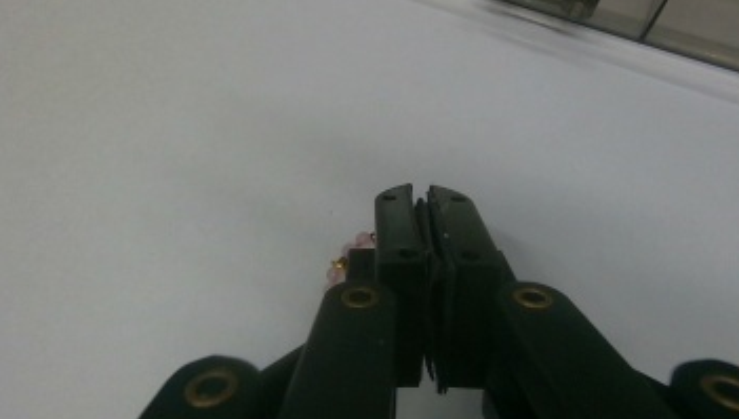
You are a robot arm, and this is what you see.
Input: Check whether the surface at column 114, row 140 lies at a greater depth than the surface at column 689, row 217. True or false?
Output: True.
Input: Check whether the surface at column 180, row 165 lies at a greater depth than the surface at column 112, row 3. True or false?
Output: False.
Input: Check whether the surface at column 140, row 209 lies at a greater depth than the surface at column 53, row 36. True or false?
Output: False.
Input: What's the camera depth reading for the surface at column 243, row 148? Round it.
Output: The z-distance from the camera to the surface at column 243, row 148 is 0.15 m.
